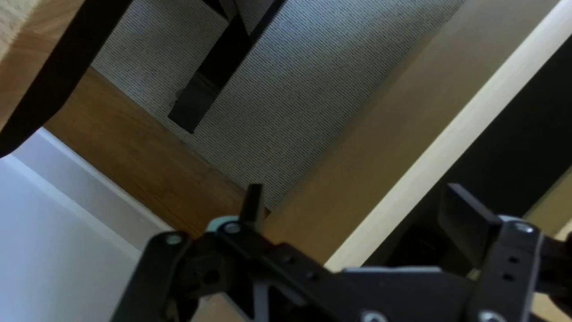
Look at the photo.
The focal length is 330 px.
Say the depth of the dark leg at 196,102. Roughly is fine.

777 millimeters.

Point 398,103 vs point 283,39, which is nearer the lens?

Point 398,103.

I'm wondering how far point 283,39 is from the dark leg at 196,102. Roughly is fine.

289 millimeters.

